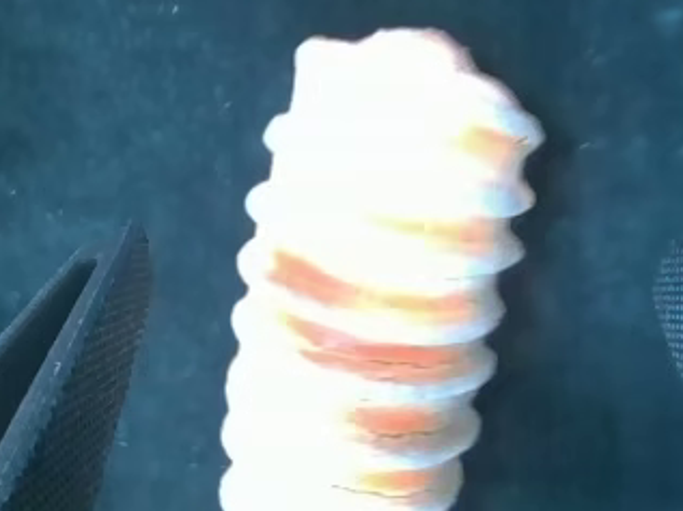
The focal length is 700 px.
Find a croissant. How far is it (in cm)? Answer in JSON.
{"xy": [401, 141], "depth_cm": 13.9}
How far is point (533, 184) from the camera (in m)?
0.17
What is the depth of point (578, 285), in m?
0.18
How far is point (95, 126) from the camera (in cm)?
18.1
